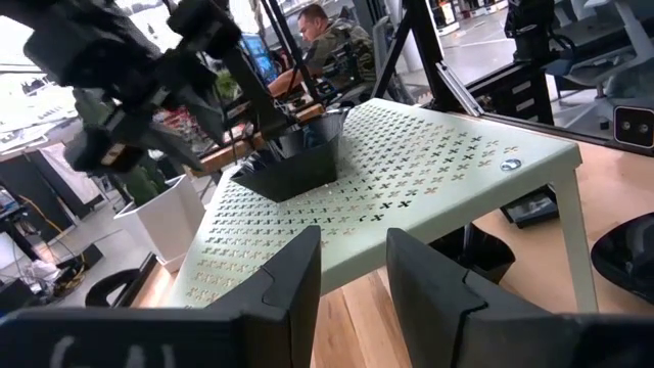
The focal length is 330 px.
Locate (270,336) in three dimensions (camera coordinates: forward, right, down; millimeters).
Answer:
(43, -8, 19)

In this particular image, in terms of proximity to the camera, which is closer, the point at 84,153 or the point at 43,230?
the point at 84,153

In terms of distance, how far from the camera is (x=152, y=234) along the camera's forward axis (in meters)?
0.59

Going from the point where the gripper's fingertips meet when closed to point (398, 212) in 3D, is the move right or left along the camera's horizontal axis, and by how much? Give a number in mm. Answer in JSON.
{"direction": "right", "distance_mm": 29}

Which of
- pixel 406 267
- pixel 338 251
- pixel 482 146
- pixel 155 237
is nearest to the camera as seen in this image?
pixel 406 267

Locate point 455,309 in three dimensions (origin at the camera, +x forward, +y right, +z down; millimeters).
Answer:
(62, 24, 23)

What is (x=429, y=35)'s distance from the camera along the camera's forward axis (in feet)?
2.38

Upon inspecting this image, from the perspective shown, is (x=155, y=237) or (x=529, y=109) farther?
(x=529, y=109)

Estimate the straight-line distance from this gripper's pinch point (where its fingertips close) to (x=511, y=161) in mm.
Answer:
120

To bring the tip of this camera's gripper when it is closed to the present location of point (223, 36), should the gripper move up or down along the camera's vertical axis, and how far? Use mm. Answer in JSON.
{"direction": "up", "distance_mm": 155}

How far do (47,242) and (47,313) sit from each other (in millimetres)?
4638

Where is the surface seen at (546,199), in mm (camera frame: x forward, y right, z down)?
(357, 236, 13)

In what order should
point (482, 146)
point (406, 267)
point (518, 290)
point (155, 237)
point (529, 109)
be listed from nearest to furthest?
point (406, 267)
point (482, 146)
point (518, 290)
point (155, 237)
point (529, 109)

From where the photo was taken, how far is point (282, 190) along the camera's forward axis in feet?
0.87

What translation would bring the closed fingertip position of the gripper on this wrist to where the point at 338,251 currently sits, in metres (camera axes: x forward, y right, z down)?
(0.067, -0.005, 0.015)

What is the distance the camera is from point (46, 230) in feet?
11.61

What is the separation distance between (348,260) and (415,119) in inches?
7.89

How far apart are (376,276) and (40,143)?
4.60 meters

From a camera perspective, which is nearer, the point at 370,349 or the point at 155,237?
the point at 370,349

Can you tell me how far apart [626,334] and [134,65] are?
339mm

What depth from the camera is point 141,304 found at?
1.864 feet

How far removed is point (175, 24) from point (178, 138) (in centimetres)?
9.9

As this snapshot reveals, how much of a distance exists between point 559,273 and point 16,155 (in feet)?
15.47

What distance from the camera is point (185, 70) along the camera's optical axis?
0.919ft

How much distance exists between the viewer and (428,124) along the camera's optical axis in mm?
296

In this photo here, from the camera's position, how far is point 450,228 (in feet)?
0.56

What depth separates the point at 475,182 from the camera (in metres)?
0.18
